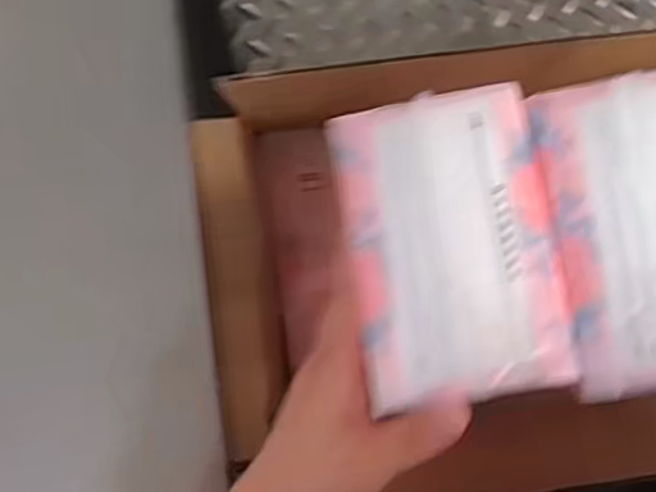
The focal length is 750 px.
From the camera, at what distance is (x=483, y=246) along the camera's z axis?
30.8 centimetres

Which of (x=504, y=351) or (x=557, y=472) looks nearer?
(x=504, y=351)

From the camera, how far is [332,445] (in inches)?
12.80

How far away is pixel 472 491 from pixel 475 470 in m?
0.019

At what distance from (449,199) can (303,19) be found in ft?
1.848

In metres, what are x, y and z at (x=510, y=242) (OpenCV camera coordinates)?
(0.076, -0.001, 0.308)

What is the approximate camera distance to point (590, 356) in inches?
11.87

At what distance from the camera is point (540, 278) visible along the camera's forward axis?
0.995ft

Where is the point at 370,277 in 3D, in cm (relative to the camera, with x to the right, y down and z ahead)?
(1.9, 1.3, 33.0)

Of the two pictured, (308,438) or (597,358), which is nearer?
(597,358)

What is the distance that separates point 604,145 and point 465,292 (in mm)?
83

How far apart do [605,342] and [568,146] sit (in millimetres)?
82

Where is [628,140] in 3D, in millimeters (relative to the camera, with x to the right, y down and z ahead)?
(124, -43, 298)

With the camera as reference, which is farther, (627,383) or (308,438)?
(308,438)

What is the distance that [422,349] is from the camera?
309 millimetres

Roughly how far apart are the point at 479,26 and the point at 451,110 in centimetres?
54.4

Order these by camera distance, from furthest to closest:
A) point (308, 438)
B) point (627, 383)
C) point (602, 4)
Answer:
point (602, 4)
point (308, 438)
point (627, 383)

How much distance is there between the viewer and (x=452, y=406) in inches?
11.91

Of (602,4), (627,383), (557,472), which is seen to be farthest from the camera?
(602,4)

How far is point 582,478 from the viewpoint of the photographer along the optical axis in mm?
663

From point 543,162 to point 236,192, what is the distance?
0.301 meters

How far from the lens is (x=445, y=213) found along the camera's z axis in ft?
1.030

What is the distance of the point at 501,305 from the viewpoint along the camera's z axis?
0.303 metres
